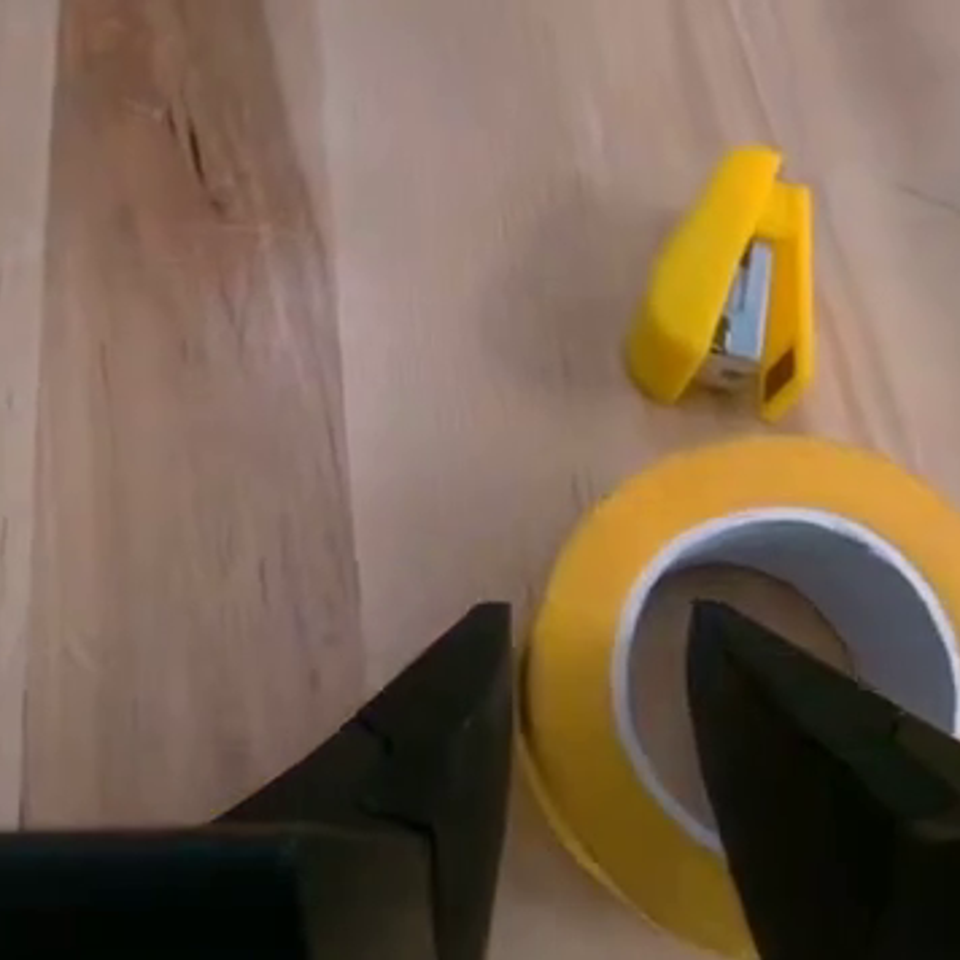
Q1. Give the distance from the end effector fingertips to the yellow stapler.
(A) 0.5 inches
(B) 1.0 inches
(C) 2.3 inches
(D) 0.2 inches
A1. C

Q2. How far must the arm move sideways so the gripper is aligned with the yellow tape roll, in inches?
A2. Left: 0.2 inches.

